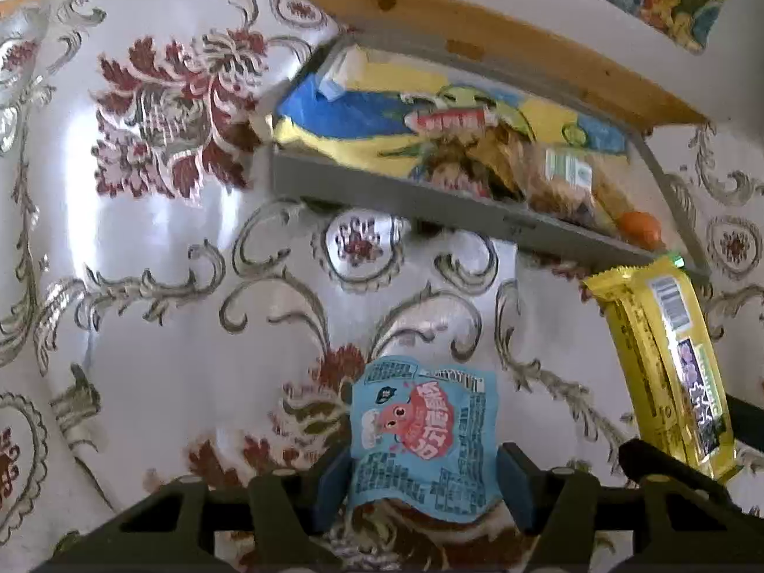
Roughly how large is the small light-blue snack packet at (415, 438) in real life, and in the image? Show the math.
Actual size: about 4.7 cm
Endpoints: (352, 437), (495, 440)
Size in pixels = sqrt((495 - 352)^2 + (440 - 437)^2) = 143 px
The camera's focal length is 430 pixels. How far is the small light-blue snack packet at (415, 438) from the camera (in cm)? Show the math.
Distance from the camera = focal length * actual size / size in pixels = 430 * 4.7 / 143 = 14.1 cm
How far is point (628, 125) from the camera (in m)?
0.43
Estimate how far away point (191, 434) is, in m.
0.18
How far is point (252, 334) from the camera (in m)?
0.23
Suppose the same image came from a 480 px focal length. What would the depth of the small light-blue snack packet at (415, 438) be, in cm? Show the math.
Distance from the camera = focal length * actual size / size in pixels = 480 * 4.7 / 143 = 15.8 cm
